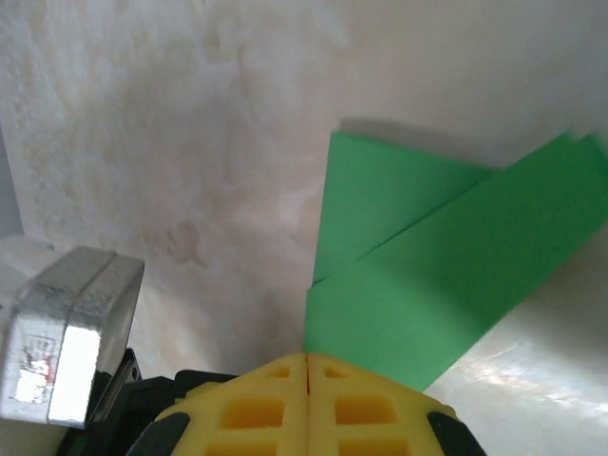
As the crow flies, the spot at column 151, row 197 to the paper plane located at column 427, row 275 is 18.9 centimeters.
Of the spot at column 271, row 161 and the spot at column 441, row 209, the one farther from the camera is the spot at column 271, row 161.
From where the picture was taken, the spot at column 565, row 15 is about 8.0 centimeters away.
Seen from the camera, the spot at column 151, row 197 lies further off than the paper plane located at column 427, row 275 by about 13.0 centimeters.
The image puts the spot at column 460, row 293 at a depth of 10.1 centimeters.
The spot at column 449, row 193 sits 10.1 centimeters from the camera.
